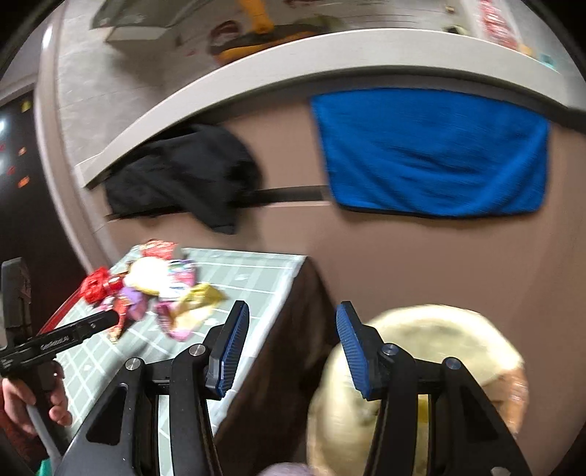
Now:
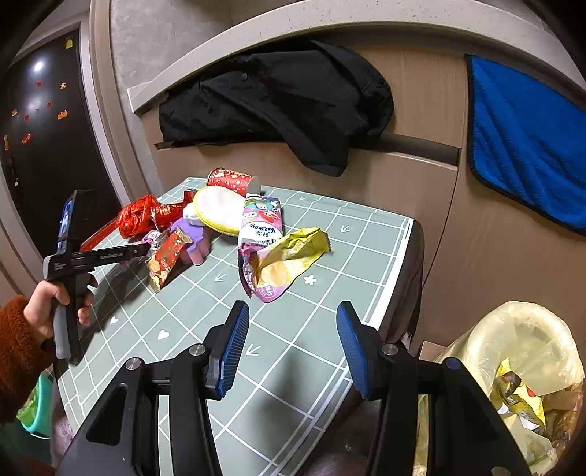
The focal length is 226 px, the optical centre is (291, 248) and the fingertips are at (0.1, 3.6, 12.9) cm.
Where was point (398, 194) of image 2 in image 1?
[285, 237]
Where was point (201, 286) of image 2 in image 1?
[143, 336]
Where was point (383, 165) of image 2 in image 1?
[267, 216]
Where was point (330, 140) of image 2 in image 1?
[218, 207]
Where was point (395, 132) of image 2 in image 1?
[266, 188]
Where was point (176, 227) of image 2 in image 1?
[121, 294]
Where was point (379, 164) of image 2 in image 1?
[264, 216]
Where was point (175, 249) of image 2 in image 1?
[123, 310]
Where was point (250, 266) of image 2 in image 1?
[167, 317]
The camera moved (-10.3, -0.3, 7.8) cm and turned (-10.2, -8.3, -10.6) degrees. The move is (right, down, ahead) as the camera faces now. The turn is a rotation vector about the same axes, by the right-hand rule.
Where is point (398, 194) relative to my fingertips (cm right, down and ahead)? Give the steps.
Match in image 1: (285, 237)
Lens distortion: too large to triangulate
Estimated depth: about 30.2 cm
Right of the camera: about 15.9 cm
Down from the camera: about -8.1 cm
From the fingertips = (right, down, depth) - fingertips = (15.9, -8.1, 30.2) - (0.1, 3.6, 12.9) = (15.8, -11.7, 17.3) cm
Is that point where the fingertips would close? no
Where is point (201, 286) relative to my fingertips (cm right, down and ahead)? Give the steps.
Match in image 1: (143, 336)
Lens distortion: too large to triangulate
Estimated depth: about 25.9 cm
Right of the camera: about -11.0 cm
Down from the camera: about 4.7 cm
From the fingertips = (right, down, depth) - fingertips = (-11.0, 4.7, 25.9) - (0.1, 3.6, 12.9) = (-11.1, 1.1, 13.0) cm
Is that point where the fingertips would close? no
